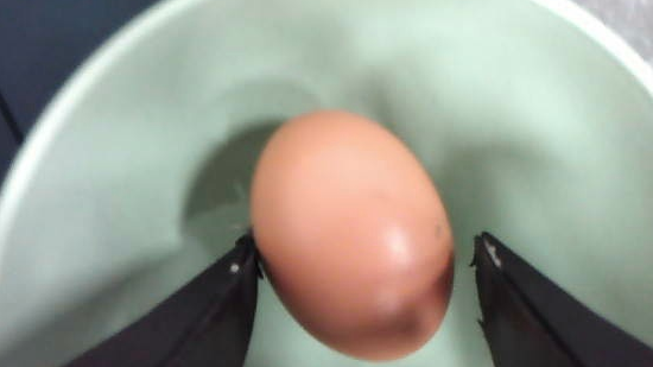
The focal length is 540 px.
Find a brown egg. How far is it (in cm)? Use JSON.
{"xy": [352, 229], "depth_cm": 10.2}
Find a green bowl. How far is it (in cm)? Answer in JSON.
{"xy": [555, 146], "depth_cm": 13.0}
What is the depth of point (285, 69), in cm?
13.0
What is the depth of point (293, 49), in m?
0.126
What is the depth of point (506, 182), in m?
0.141
